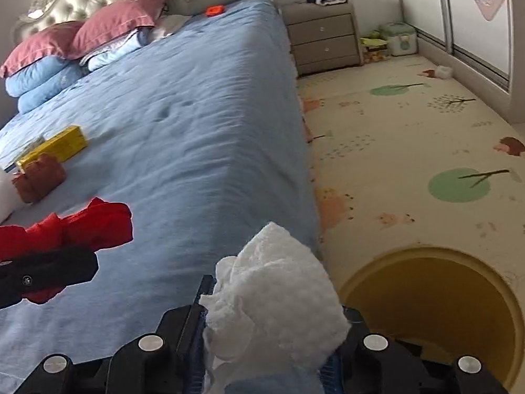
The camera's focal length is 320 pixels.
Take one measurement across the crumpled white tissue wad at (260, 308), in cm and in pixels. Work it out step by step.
Real size ≈ 3.9 cm
Opposite edges: (205, 327), (332, 284)
Size in pixels = sqrt((332 - 205)^2 + (327 - 284)^2) = 134 px
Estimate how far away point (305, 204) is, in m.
0.529
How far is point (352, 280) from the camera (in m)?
0.443
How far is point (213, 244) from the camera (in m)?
0.209
